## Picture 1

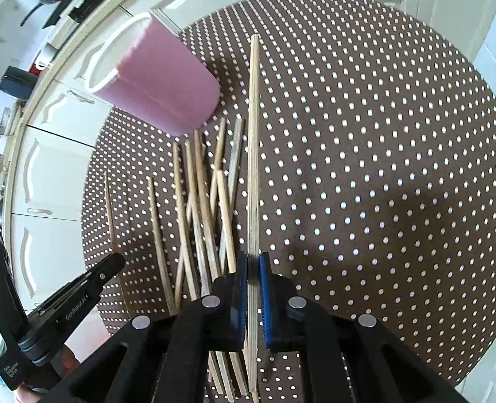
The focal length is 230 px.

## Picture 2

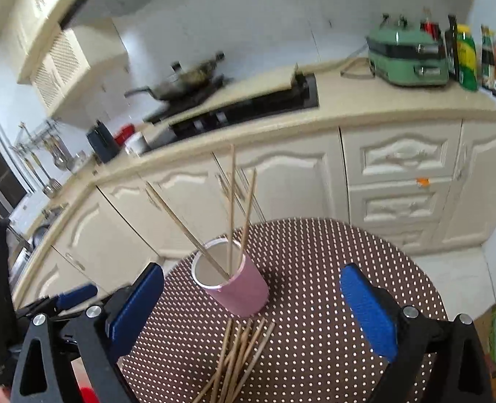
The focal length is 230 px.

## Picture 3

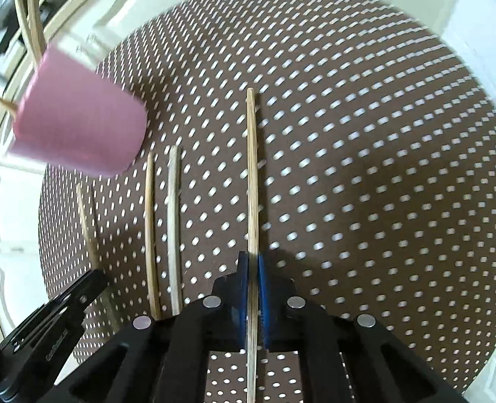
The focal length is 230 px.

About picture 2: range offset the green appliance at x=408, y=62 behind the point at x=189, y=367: 16.1 cm
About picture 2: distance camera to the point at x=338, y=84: 68.8 cm
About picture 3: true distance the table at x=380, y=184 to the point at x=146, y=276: 19.0 cm
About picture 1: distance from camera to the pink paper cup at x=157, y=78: 13.4 cm
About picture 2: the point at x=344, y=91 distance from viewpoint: 61.9 cm
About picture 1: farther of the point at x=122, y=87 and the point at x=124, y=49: the point at x=124, y=49
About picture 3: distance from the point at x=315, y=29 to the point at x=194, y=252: 21.3 cm
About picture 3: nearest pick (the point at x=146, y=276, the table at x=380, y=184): the table at x=380, y=184
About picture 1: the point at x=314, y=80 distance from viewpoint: 15.9 cm
